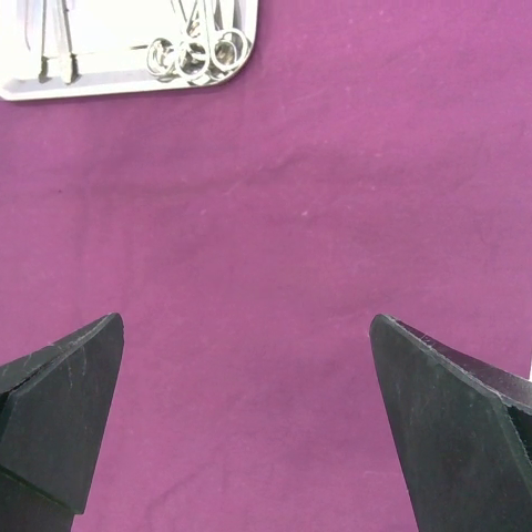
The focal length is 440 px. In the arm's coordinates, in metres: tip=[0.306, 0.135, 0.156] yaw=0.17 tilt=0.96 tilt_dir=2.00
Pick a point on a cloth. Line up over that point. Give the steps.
Cloth: at (358, 180)
Spot straight below the gripper: (322, 309)
Error right in the image ≈ 0.024 m
Error up in the image ≈ 0.082 m
Image right, in the arm's axes = (cos(yaw), sin(yaw)) = (cos(0.17), sin(0.17)) = (0.986, 0.169)
Image up, in the arm's axes = (-sin(yaw), cos(yaw)) = (-0.169, 0.986)
Move = error right · image right + error up · image up = 0.024 · (0.986, 0.169) + 0.082 · (-0.169, 0.986) = (0.010, 0.085) m
Goal = tip + move = (0.306, 0.135) + (0.010, 0.085) = (0.316, 0.220) m
Length of the move = √(0.010² + 0.085²) = 0.086 m
Lined up before the move (within 0.02 m)? 0.086 ≥ 0.02, so no
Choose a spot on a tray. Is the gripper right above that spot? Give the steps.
Tray: at (45, 49)
Spot straight below the gripper: (322, 309)
Error right in the image ≈ -0.219 m
Error up in the image ≈ 0.207 m
Image right, in the arm's axes = (cos(yaw), sin(yaw)) = (cos(0.17), sin(0.17)) = (0.986, 0.169)
Image up, in the arm's axes = (-sin(yaw), cos(yaw)) = (-0.169, 0.986)
Move = error right · image right + error up · image up = -0.219 · (0.986, 0.169) + 0.207 · (-0.169, 0.986) = (-0.251, 0.167) m
Goal = tip + move = (0.306, 0.135) + (-0.251, 0.167) = (0.055, 0.302) m
Length of the move = √((-0.251)² + 0.167²) = 0.301 m
Lined up (within 0.02 m)? 0.301 ≥ 0.02, so no
